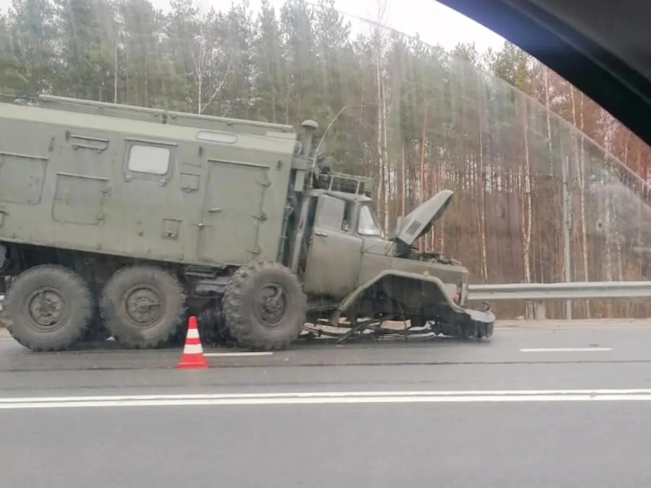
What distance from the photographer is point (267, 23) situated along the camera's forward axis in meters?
7.08

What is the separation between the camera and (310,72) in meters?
7.63

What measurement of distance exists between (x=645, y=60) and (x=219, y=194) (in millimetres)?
8077

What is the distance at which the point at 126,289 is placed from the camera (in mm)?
10594

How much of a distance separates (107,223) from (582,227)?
6.13m

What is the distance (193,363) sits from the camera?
29.5 feet

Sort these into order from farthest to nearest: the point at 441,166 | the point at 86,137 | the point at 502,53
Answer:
the point at 86,137, the point at 441,166, the point at 502,53

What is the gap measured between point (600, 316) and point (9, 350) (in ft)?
24.3

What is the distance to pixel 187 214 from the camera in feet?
34.8

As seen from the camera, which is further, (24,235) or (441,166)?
(24,235)

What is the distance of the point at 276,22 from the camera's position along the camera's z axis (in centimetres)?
706

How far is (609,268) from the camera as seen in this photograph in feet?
22.3

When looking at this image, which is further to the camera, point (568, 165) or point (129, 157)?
point (129, 157)

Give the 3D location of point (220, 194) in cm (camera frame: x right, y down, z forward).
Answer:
(-130, -61, 1058)

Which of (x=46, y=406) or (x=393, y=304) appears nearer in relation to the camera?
(x=46, y=406)

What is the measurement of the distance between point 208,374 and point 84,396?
140 centimetres

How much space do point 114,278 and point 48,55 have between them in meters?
3.72

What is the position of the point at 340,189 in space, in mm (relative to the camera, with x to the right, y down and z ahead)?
(186, -692, 10750)

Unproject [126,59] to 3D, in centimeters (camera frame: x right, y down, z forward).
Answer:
(-174, -162, 753)

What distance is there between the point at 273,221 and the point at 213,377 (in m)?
2.87

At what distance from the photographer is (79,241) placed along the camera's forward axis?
416 inches

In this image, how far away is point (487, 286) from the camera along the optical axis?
35.5 feet

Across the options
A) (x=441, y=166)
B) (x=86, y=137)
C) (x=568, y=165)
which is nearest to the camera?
(x=568, y=165)
